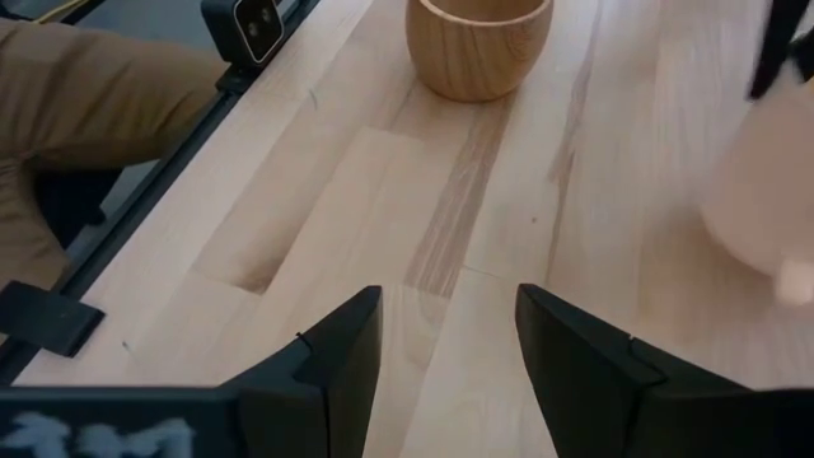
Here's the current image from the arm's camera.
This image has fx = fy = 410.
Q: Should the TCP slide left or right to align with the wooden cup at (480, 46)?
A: Right.
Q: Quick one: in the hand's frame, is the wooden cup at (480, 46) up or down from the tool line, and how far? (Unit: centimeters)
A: Up: 7.3 cm.
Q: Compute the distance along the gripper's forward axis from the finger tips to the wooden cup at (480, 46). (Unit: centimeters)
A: About 16.9 cm.
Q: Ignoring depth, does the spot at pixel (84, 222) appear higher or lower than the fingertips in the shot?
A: Higher.
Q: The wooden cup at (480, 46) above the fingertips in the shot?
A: Yes.
